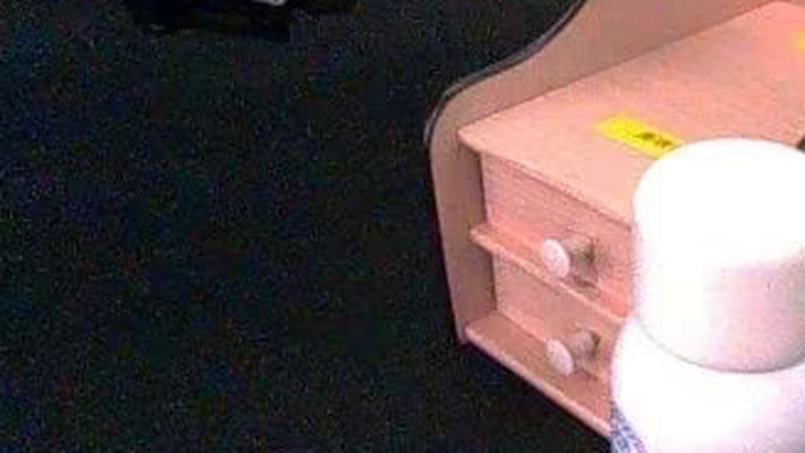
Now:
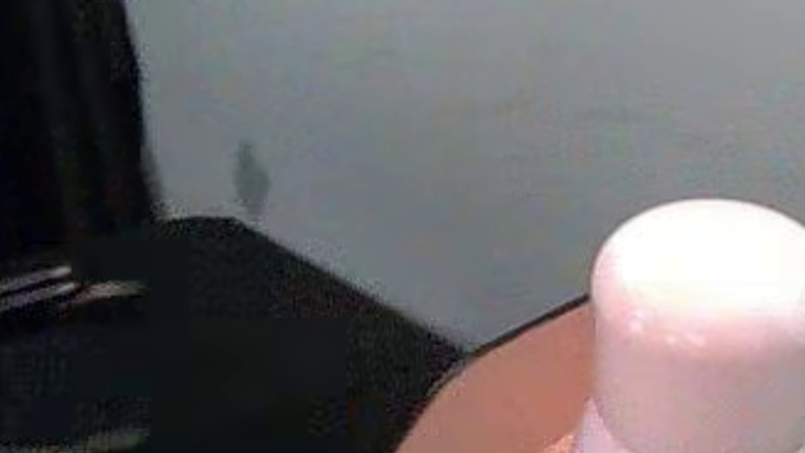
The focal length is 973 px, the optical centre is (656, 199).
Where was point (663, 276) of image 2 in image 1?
moved
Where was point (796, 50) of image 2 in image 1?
out of view
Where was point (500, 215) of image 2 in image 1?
out of view
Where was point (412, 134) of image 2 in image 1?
out of view
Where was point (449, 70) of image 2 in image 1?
out of view
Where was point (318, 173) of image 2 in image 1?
out of view
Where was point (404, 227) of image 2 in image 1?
out of view
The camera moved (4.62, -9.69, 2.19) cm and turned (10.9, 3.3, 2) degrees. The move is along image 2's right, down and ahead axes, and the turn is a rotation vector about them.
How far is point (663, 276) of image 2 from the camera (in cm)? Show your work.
In image 1: it moved, so can't triangulate
Estimated depth ≈ 12.0 cm
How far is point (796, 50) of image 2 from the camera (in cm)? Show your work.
In image 1: out of view, so can't triangulate
Estimated depth ≈ 40.3 cm
